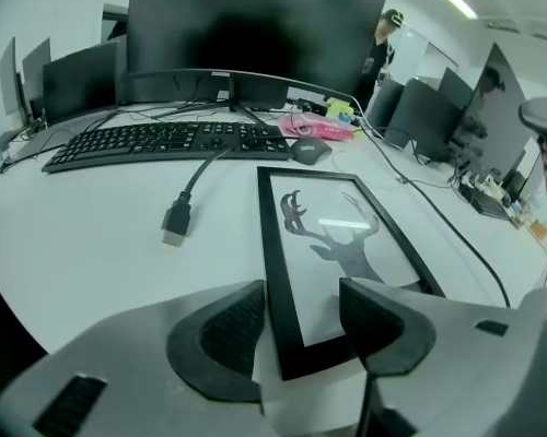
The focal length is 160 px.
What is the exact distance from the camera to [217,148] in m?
0.213

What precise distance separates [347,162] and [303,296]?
26.3 centimetres

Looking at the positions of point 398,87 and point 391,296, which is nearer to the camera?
point 391,296

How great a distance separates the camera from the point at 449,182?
34.5cm

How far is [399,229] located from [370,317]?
5.55 inches

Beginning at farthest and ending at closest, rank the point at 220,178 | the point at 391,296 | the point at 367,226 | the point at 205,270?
1. the point at 220,178
2. the point at 367,226
3. the point at 205,270
4. the point at 391,296

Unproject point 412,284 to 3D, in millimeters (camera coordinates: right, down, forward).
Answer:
(127, 66, 117)

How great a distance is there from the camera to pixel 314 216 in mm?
164

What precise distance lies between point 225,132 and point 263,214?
0.179 meters

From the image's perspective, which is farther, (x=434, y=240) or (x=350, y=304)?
(x=434, y=240)

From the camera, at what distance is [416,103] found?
0.321m

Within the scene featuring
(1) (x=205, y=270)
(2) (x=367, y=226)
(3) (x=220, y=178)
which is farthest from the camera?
(3) (x=220, y=178)

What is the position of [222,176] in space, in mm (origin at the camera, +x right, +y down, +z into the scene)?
(-62, -50, 192)

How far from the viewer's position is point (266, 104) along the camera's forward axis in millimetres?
420

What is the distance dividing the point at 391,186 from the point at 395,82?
0.434m

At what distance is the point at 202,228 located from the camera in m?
0.139

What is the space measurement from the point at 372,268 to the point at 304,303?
2.70 inches

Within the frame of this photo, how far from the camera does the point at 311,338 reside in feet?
0.293

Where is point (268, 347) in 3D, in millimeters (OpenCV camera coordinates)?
(-5, 78, 88)

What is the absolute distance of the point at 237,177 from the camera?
0.195m

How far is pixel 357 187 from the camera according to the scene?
0.207m

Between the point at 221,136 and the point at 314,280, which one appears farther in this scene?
the point at 221,136

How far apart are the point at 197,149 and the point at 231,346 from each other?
0.221 metres
